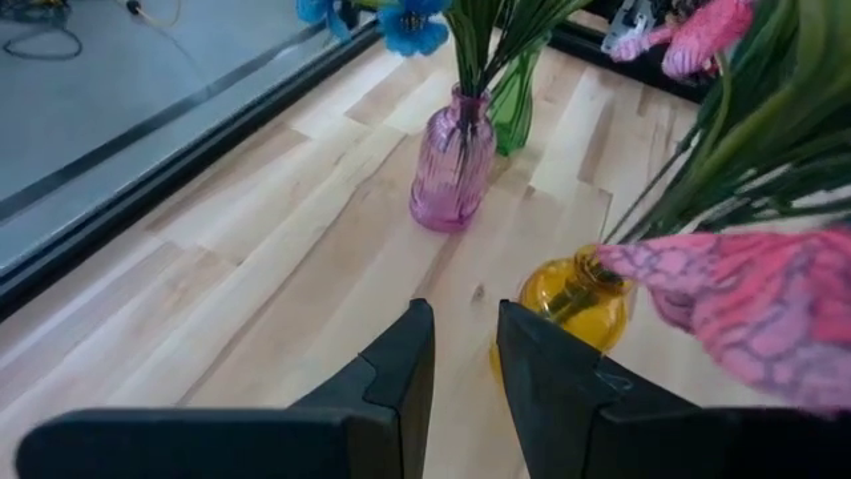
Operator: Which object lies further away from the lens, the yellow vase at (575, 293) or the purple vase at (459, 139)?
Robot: purple vase
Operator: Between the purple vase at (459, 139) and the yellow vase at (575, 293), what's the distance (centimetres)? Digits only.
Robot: 15.0
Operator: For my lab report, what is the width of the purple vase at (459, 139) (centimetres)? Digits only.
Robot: 5.8
